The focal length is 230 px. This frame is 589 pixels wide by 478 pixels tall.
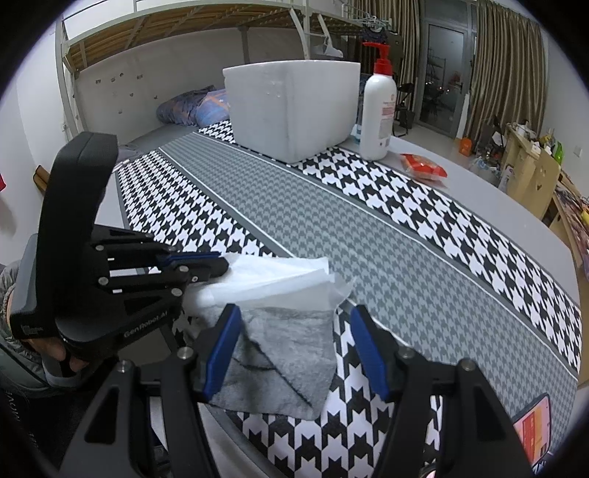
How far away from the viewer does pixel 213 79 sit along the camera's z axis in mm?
1854

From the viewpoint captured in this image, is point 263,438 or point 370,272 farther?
point 370,272

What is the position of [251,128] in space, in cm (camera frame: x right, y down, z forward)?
(-7.4, -20.5, 33.5)

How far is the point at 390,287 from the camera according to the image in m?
0.179

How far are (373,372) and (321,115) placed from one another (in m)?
0.341

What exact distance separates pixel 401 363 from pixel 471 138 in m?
3.715

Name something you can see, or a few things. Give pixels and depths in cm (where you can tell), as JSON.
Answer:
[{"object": "grey cloth", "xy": [287, 353], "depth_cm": 13.0}, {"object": "phone", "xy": [532, 430]}, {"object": "tissue", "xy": [280, 279]}]

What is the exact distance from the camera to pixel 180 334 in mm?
155

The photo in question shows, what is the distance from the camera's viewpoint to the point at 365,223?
232 millimetres

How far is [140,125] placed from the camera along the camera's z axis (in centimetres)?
158.5

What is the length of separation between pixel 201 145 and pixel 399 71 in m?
3.685

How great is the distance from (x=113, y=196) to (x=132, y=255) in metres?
0.304

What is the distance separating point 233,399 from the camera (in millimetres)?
120

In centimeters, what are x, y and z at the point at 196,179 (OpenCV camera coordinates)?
(-15.6, -11.1, 31.8)

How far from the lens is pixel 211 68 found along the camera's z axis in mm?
1739

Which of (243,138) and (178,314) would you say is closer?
(178,314)

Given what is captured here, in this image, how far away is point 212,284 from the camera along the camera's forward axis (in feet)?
0.557

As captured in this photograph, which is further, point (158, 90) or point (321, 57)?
point (321, 57)
